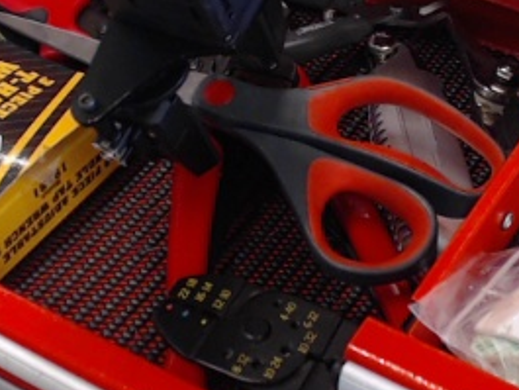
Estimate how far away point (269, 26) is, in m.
0.42
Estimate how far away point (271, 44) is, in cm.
43.2
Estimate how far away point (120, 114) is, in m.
0.37
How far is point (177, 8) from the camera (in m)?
0.35
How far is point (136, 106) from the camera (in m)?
0.37
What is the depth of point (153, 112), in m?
0.37
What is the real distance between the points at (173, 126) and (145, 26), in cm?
3.2
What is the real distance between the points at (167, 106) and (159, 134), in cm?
0.9
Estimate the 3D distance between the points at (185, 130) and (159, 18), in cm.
4.0
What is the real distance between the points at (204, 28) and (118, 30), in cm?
3.3
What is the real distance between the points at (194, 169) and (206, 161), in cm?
0.6
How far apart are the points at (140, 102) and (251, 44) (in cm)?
7.9
